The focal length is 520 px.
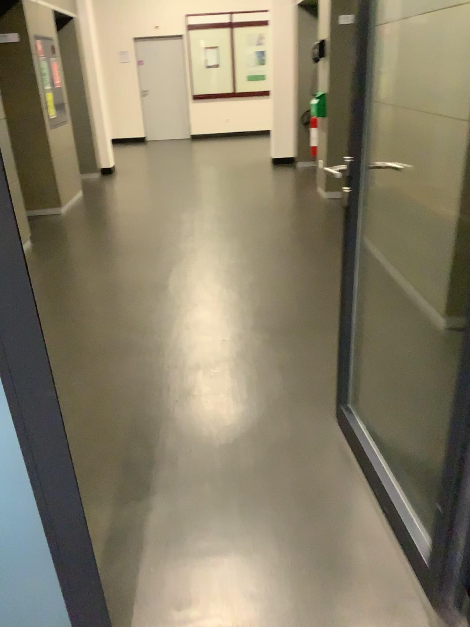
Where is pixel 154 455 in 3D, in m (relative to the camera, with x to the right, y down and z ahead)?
(-0.32, 0.59, 2.06)

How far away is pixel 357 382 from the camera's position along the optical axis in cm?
212

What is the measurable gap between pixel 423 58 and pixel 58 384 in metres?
2.67

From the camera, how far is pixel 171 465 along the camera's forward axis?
201 centimetres

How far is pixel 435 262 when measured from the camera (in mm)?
2953

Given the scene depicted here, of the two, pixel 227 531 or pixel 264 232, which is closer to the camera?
pixel 227 531

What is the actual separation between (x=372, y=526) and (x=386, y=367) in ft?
3.47

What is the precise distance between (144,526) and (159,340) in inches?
53.0

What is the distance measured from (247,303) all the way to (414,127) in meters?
1.48

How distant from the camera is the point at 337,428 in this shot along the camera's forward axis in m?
2.14

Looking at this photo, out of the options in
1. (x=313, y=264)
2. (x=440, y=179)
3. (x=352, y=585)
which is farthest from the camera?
(x=313, y=264)

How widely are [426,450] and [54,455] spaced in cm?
152

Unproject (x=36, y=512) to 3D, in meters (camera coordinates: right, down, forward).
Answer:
(-0.42, 0.43, 1.10)

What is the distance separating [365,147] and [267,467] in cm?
120

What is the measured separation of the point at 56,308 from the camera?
3.47 meters

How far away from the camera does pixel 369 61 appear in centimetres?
159

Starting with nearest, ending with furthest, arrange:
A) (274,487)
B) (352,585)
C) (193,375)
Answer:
(352,585), (274,487), (193,375)

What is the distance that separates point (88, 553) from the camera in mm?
1131

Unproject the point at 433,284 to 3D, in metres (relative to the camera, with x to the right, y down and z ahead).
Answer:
(1.14, -0.13, 2.98)

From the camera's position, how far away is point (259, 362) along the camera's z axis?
106 inches

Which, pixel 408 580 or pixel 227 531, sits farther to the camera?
pixel 227 531

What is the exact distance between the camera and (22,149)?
184 inches

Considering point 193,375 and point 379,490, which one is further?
point 193,375
